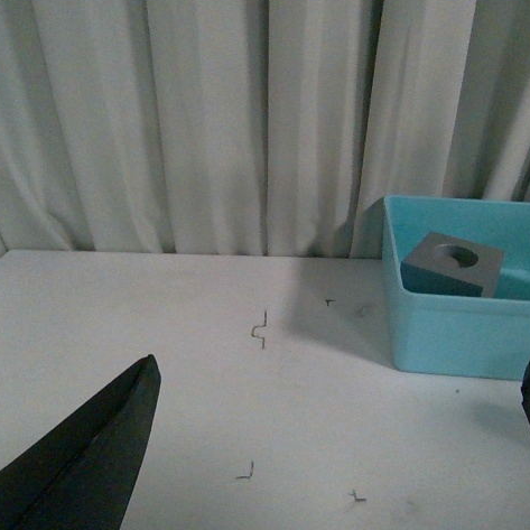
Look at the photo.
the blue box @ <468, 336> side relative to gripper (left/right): right
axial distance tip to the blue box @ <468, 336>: 0.256 meters
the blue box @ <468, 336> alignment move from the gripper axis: right: 0.160 meters; down: 0.199 meters
